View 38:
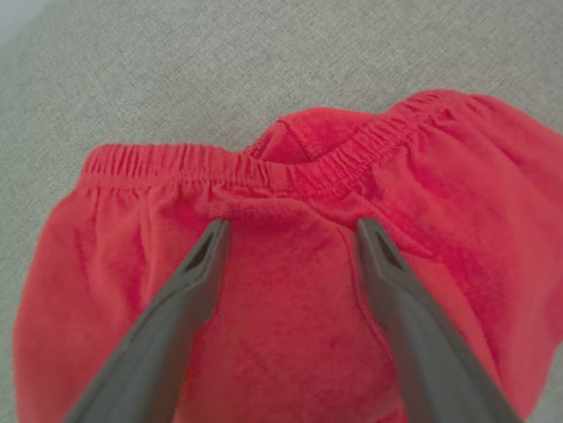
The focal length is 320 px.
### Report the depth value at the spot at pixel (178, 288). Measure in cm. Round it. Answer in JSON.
{"answer_cm": 8}

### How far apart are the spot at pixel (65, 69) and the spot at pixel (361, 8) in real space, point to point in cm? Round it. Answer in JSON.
{"answer_cm": 19}

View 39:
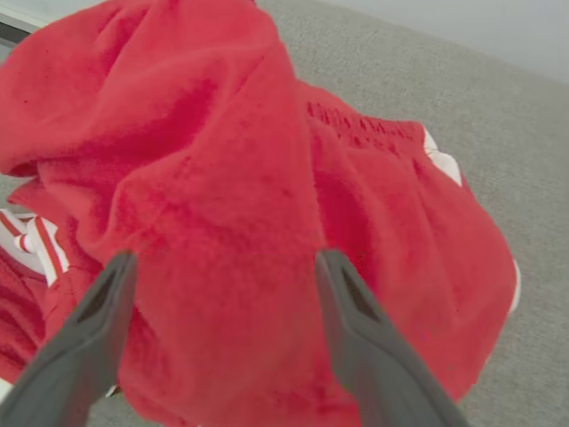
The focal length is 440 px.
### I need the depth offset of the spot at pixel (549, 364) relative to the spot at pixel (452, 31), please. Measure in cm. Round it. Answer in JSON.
{"answer_cm": -30}

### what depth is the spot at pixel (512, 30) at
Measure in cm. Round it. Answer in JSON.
{"answer_cm": 49}

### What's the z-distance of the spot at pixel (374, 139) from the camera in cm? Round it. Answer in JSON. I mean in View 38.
{"answer_cm": 13}

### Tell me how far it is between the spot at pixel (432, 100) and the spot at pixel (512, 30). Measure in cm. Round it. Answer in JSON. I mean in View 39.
{"answer_cm": 26}

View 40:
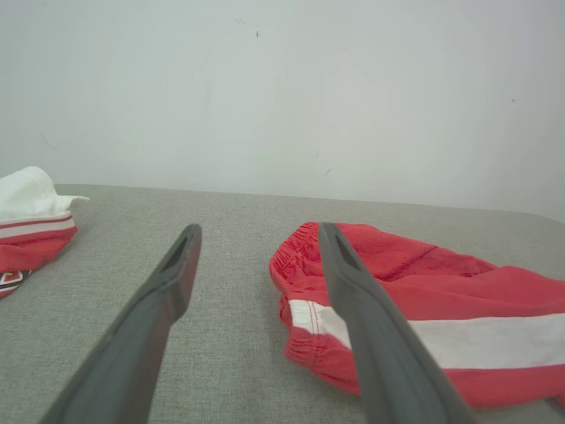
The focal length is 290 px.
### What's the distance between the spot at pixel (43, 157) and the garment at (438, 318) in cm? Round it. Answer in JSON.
{"answer_cm": 76}

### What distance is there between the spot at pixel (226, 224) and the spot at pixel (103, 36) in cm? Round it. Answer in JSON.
{"answer_cm": 45}

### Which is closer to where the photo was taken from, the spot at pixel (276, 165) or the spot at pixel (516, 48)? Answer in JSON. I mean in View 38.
{"answer": "spot at pixel (276, 165)"}

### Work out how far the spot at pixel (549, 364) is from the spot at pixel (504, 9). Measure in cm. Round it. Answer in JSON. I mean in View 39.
{"answer_cm": 39}

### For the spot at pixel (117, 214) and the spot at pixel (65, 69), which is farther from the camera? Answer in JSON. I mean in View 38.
{"answer": "spot at pixel (65, 69)"}

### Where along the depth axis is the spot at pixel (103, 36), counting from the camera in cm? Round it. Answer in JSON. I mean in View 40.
{"answer_cm": 51}

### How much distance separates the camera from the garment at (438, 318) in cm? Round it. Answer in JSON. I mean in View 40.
{"answer_cm": 23}

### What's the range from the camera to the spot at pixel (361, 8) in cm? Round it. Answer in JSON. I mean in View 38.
{"answer_cm": 18}

